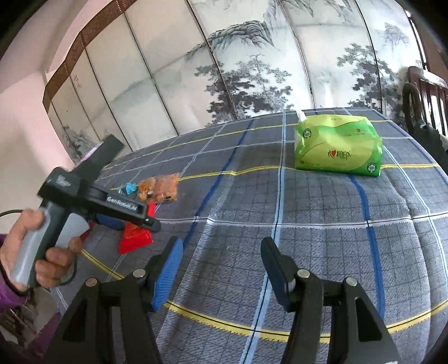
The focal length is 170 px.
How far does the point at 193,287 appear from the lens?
0.475 feet

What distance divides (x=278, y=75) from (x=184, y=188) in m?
0.886

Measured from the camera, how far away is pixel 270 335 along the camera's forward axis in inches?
3.60

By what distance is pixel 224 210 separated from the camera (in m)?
0.215

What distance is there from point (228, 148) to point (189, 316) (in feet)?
1.104

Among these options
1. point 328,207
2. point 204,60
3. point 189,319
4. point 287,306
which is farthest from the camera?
point 204,60

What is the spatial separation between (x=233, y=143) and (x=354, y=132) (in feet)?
0.904

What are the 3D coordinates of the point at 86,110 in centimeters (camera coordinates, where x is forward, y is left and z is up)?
(120.7, 138.6, 85.4)

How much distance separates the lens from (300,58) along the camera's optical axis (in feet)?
2.132

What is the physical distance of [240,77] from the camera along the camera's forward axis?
810mm

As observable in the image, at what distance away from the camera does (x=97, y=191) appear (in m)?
0.136

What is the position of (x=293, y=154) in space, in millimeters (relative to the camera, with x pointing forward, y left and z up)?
(272, -126, 69)

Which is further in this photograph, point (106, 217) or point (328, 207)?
point (106, 217)

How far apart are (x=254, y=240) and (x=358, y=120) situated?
0.215 metres

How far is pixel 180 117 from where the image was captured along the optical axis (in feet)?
3.647

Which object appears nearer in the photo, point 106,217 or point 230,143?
point 106,217

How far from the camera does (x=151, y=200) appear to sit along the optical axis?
0.291 m
